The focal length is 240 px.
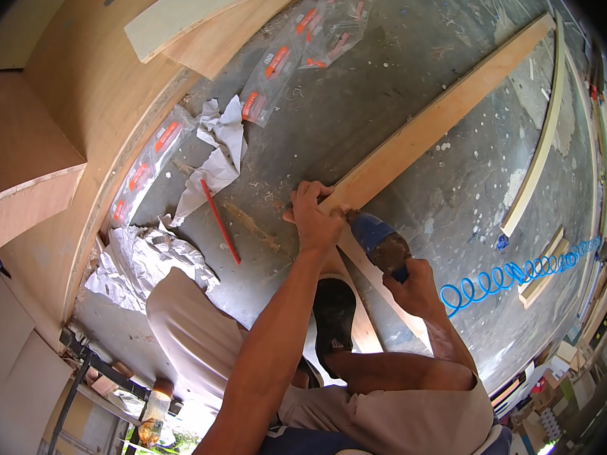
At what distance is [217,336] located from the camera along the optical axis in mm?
311

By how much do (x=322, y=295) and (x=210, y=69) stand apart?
493 millimetres

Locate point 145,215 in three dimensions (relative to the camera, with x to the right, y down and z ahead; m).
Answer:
(-0.348, -0.031, 0.442)

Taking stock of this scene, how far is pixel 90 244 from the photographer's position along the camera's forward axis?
0.420 metres

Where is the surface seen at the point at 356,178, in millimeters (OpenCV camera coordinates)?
(97, -90, 421)

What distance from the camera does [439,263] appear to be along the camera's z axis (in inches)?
21.95

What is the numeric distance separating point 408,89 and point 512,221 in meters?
0.520

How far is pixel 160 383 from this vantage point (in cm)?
64.3

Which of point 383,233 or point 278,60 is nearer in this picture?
point 383,233

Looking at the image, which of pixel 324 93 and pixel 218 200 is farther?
pixel 218 200

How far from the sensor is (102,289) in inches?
19.48

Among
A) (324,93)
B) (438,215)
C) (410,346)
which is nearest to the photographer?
(324,93)

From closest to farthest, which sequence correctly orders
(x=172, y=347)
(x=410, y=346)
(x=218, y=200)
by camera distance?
(x=172, y=347), (x=218, y=200), (x=410, y=346)

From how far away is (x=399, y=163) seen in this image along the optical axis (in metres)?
0.415

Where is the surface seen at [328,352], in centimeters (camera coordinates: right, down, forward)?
(5.7, 26.5, 45.8)

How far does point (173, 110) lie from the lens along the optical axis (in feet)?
1.206

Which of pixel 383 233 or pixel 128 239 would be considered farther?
pixel 128 239

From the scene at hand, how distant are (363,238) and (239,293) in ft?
1.137

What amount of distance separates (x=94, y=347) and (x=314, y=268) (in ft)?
3.192

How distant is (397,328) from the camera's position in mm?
629

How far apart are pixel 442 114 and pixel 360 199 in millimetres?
256

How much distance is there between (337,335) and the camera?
0.465 metres

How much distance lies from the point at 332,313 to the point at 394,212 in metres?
0.256
